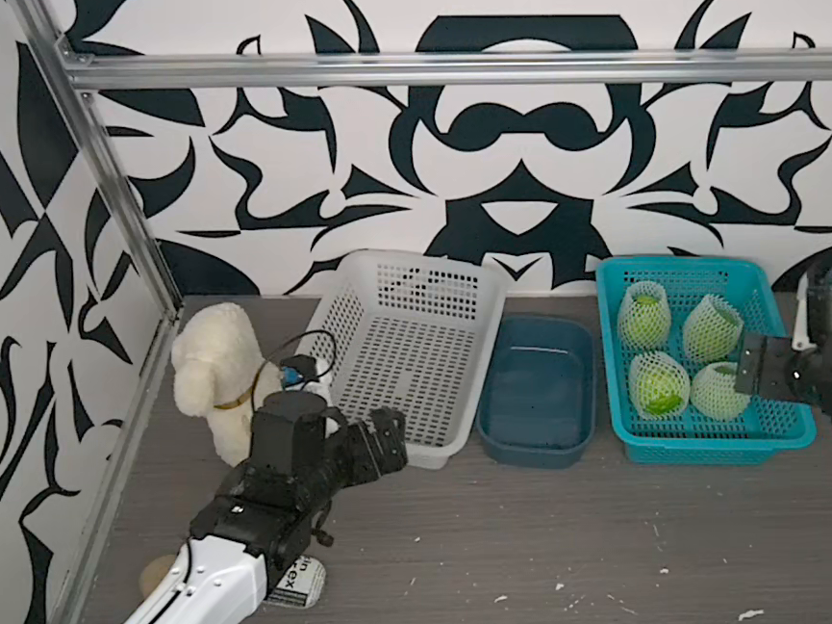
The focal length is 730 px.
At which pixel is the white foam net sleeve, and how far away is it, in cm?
(643, 313), 109.5 cm
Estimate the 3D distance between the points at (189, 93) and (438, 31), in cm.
35.2
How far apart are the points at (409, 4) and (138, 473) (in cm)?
72.6
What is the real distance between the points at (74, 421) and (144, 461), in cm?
10.6
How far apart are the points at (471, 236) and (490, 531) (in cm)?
47.3
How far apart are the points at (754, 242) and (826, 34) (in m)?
0.340
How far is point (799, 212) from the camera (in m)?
1.151
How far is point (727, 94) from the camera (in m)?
0.999
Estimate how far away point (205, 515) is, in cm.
59.7
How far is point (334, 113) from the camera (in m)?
1.018
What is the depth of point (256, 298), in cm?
125.4
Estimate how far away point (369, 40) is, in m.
0.931
